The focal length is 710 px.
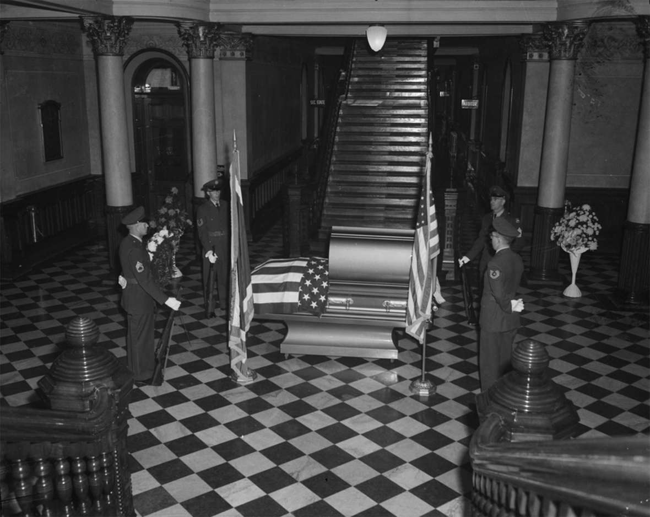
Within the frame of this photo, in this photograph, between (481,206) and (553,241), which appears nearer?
(553,241)

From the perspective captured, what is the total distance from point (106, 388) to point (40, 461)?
0.47 meters

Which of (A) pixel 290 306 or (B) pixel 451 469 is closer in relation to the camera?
(B) pixel 451 469

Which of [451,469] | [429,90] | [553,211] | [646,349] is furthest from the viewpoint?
[429,90]

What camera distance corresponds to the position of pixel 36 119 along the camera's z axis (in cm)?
1319

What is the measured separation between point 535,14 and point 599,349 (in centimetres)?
531

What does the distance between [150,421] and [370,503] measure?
2563mm

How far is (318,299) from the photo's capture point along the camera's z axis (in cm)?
844

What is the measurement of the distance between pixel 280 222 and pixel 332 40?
5688 millimetres

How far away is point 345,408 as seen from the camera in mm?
7488

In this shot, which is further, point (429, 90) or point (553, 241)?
point (429, 90)

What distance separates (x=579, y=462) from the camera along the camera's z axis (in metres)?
2.32

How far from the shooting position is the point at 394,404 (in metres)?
7.60

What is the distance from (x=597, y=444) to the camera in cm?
228

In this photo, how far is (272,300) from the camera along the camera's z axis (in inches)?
335

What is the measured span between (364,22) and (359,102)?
11.3 ft

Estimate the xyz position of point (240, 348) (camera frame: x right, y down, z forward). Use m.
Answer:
(-0.95, 1.01, 8.02)

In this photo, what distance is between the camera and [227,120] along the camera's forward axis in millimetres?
14984

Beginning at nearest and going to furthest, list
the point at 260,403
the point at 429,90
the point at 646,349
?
1. the point at 260,403
2. the point at 646,349
3. the point at 429,90

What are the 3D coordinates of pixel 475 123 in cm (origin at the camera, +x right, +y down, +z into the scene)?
(485, -434, 2294)

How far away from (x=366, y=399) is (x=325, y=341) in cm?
118

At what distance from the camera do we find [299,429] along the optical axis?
705 cm

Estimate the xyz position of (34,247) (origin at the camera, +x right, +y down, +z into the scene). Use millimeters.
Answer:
(-5344, -198, 13102)
